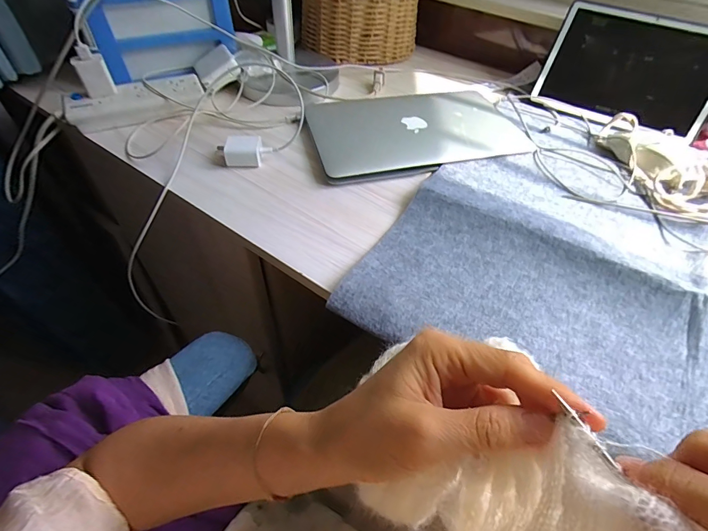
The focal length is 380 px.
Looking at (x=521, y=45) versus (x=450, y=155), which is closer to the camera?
(x=450, y=155)

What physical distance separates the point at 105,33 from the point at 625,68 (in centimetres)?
79.7

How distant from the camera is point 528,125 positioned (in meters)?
0.575

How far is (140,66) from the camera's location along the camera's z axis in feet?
2.062

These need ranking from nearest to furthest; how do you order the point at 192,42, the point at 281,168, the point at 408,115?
the point at 281,168 → the point at 408,115 → the point at 192,42

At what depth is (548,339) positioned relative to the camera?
0.345m

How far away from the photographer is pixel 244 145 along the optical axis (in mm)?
504

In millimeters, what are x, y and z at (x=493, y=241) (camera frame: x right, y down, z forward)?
(153, -27, 421)

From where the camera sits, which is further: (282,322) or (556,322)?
(282,322)

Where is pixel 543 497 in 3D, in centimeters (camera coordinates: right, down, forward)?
(7.9, 9.7, 15.9)

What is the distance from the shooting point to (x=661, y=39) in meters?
0.566

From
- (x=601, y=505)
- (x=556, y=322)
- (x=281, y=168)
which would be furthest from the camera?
(x=281, y=168)

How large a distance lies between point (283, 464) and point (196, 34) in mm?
686

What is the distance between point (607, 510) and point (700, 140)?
67.2 cm

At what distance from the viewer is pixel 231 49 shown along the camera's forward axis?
66.4cm

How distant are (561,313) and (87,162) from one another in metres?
0.777

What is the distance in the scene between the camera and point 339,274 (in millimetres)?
401

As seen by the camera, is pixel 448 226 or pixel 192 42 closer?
pixel 448 226

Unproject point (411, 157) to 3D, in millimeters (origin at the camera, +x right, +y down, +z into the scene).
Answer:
(78, -147, 520)

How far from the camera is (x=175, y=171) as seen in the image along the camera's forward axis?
495 mm

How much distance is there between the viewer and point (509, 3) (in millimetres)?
717

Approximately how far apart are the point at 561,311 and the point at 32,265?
0.940m

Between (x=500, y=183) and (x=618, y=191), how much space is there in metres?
0.153
